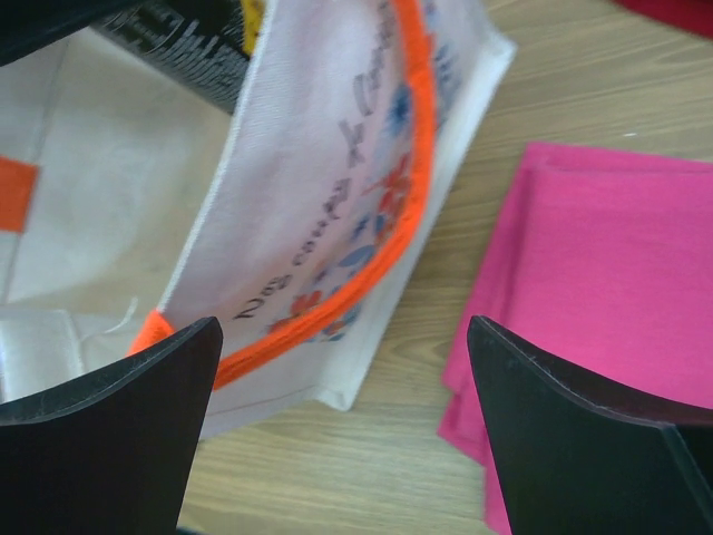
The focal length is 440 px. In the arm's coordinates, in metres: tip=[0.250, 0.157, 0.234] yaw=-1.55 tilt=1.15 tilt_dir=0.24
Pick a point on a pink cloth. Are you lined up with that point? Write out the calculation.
Pink cloth: pixel (597, 266)
Where the gripper would land if lowered vertically: (479, 351)
Gap right in the image ≈ 0.088 m
Gap up in the image ≈ 0.049 m
Image right, in the arm's axes = (cos(yaw), sin(yaw)) = (cos(-1.55), sin(-1.55)) = (0.021, -1.000)
Image up, in the arm's axes = (-sin(yaw), cos(yaw)) = (1.000, 0.021)
Move = gap right * image right + gap up * image up = 0.088 * (0.021, -1.000) + 0.049 * (1.000, 0.021) = (0.051, -0.087) m
Target = tip + move = (0.250, 0.157) + (0.051, -0.087) = (0.301, 0.070) m
Length of the move = sqrt(0.051^2 + (-0.087)^2) = 0.101 m
Lined up (within 0.02 m)? 0.101 >= 0.02, so no
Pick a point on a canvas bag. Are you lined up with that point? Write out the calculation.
Canvas bag: pixel (176, 212)
Where the gripper would land if lowered vertically: (479, 351)
Gap right in the image ≈ -0.171 m
Gap up in the image ≈ 0.097 m
Image right, in the arm's axes = (cos(yaw), sin(yaw)) = (cos(-1.55), sin(-1.55)) = (0.021, -1.000)
Image up, in the arm's axes = (-sin(yaw), cos(yaw)) = (1.000, 0.021)
Move = gap right * image right + gap up * image up = -0.171 * (0.021, -1.000) + 0.097 * (1.000, 0.021) = (0.093, 0.173) m
Target = tip + move = (0.250, 0.157) + (0.093, 0.173) = (0.343, 0.330) m
Length of the move = sqrt(0.093^2 + 0.173^2) = 0.196 m
Lined up (within 0.02 m)? 0.196 >= 0.02, so no
